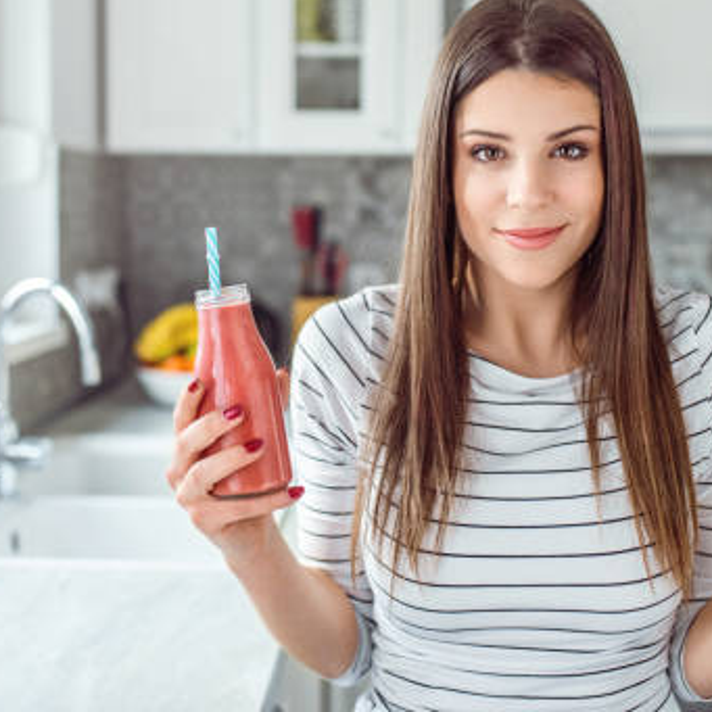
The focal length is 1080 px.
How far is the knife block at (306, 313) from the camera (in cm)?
254.0
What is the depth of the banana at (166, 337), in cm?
237.5
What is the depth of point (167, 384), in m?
2.320
